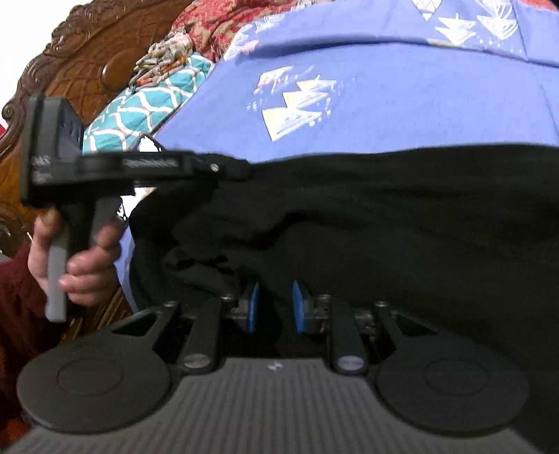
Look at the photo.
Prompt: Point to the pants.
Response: [384, 216]

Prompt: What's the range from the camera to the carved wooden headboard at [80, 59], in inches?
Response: 23.6 inches

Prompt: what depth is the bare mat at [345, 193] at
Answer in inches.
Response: Can't see any bare mat

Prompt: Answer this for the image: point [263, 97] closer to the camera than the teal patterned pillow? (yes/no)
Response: Yes

